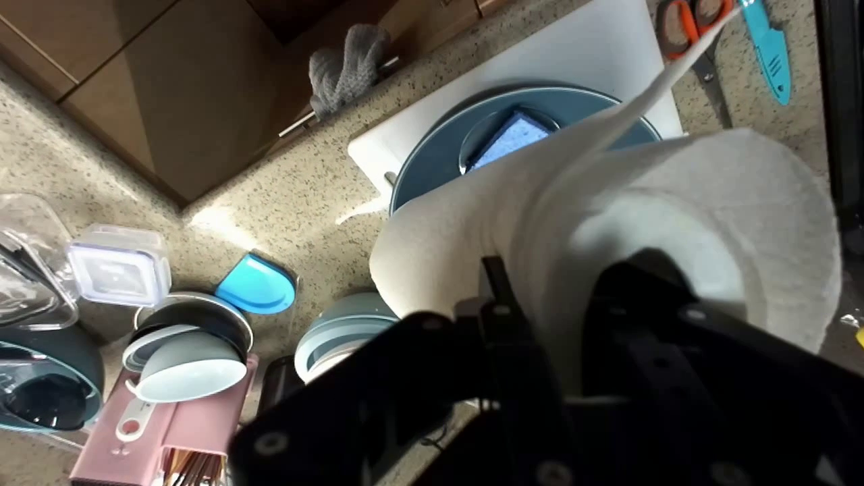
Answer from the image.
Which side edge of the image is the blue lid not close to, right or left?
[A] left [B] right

B

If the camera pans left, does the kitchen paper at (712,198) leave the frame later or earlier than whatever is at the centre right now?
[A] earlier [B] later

A

